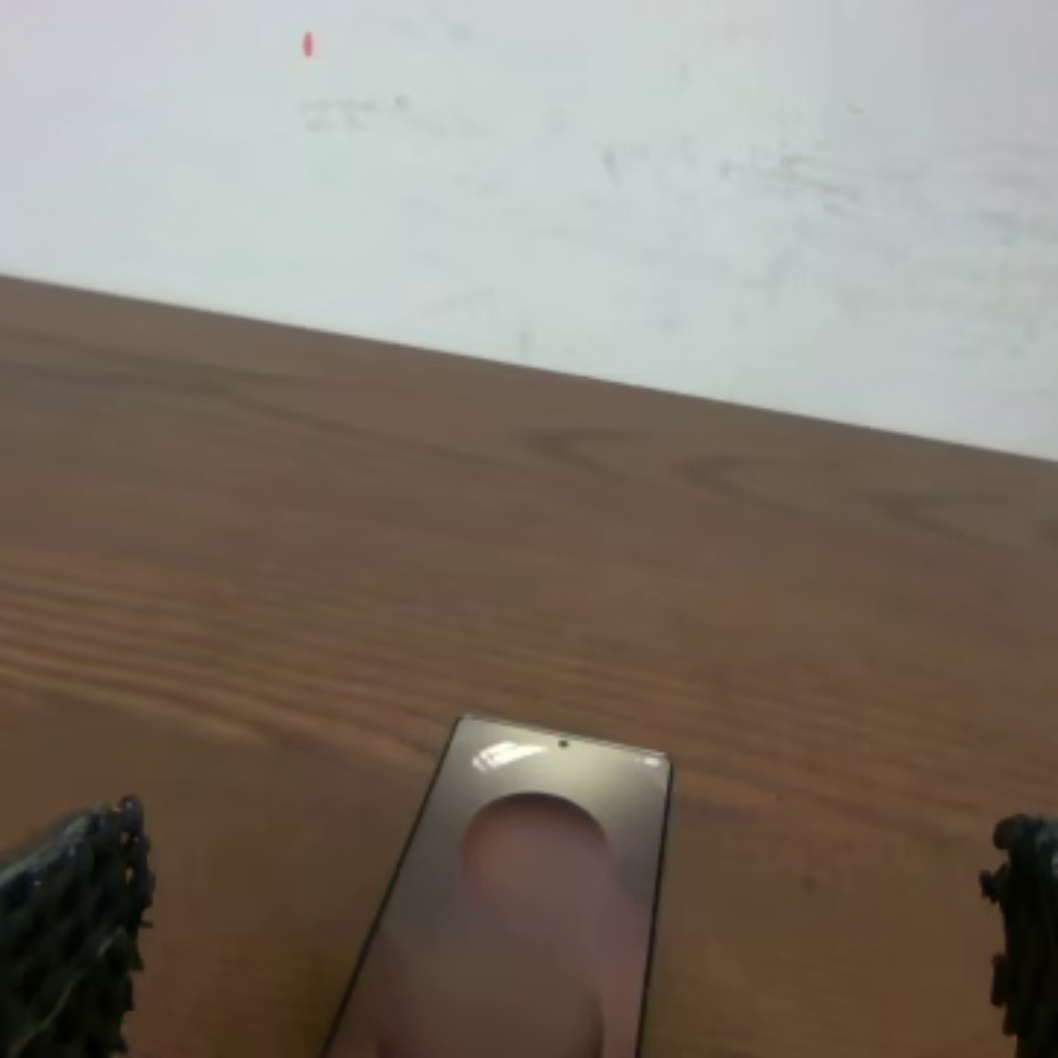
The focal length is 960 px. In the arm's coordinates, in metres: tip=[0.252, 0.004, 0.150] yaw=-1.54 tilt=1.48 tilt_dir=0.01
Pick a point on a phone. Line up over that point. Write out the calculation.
Phone: at (506, 956)
Spot straight below the gripper: below the picture
Error right in the picture ≈ 0.003 m
Error up in the picture ≈ 0.103 m
Picture right, in the arm's axes = (cos(yaw), sin(yaw)) = (cos(-1.54), sin(-1.54)) = (0.031, -1.000)
Picture up, in the arm's axes = (-sin(yaw), cos(yaw)) = (1.000, 0.031)
Move = error right × picture right + error up × picture up = 0.003 × (0.031, -1.000) + 0.103 × (1.000, 0.031) = (0.103, 0.000) m
Goal = tip + move = (0.252, 0.004) + (0.103, 0.000) = (0.355, 0.004) m
Length of the move = √(0.103² + 0.000²) = 0.103 m
Already lined up (within 0.02 m)? 0.103 ≥ 0.02, so no
